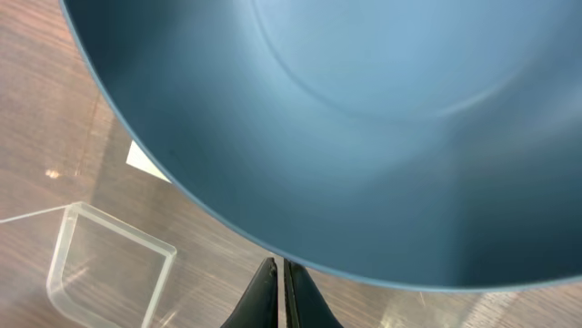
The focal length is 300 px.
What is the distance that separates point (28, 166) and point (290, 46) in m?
0.174

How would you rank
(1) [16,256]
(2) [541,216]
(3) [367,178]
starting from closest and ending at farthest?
(2) [541,216] < (3) [367,178] < (1) [16,256]

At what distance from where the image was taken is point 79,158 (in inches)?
6.76

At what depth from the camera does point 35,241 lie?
0.186m

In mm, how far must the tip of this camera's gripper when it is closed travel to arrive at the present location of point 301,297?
30

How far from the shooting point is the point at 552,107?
0.112 meters

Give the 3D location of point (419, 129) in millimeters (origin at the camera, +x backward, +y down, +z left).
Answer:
(-132, -15, -59)

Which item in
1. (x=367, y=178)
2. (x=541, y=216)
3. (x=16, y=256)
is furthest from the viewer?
(x=16, y=256)

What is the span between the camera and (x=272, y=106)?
127mm

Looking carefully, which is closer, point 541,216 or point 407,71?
point 541,216

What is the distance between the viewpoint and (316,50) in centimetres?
13.3

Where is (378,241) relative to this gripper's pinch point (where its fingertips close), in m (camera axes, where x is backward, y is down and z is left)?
(-0.003, -0.009, -0.030)

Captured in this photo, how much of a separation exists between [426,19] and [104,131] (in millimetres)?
175

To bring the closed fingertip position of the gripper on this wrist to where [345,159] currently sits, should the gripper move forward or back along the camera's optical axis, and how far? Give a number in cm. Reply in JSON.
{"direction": "forward", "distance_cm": 3.3}

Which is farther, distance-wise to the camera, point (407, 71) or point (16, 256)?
point (16, 256)

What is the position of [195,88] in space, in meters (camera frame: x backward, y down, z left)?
(-0.113, -0.028, 0.036)

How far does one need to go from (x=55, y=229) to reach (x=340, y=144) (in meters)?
0.184

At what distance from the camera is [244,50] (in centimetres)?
12.7

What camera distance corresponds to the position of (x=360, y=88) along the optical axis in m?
0.135

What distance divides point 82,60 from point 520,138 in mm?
215

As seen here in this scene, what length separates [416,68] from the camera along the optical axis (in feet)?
0.427

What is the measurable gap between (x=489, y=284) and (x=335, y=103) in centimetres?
8.9

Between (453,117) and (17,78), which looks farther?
(17,78)

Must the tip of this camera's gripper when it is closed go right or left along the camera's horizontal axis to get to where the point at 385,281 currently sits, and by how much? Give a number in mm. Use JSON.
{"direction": "right", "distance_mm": 27}

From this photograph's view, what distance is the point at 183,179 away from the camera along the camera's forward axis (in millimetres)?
92

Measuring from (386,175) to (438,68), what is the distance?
0.174 feet

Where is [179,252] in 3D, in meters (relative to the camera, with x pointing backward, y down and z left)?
(-0.174, 0.053, 0.064)
